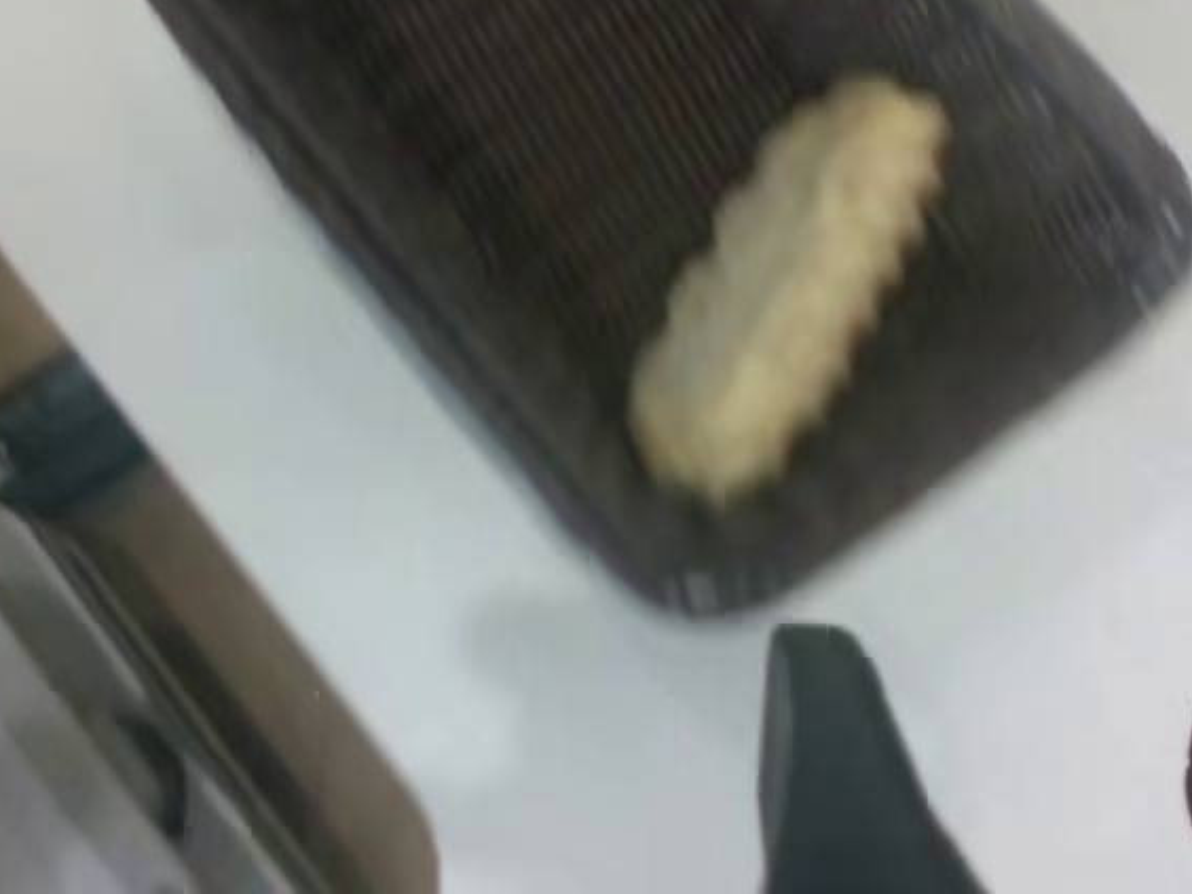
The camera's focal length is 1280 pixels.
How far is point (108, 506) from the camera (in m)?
1.219
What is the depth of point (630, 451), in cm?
39.6
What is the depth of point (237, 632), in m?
1.200
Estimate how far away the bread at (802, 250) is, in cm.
39.9
